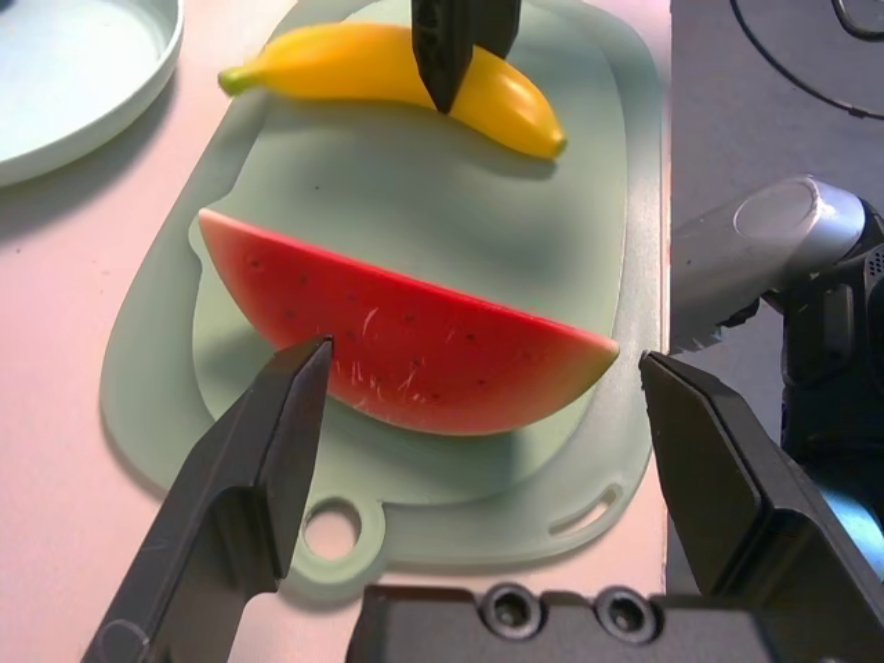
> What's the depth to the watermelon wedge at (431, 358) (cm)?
Estimated at 14.7 centimetres.
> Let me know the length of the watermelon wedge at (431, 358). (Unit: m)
About 0.105 metres.
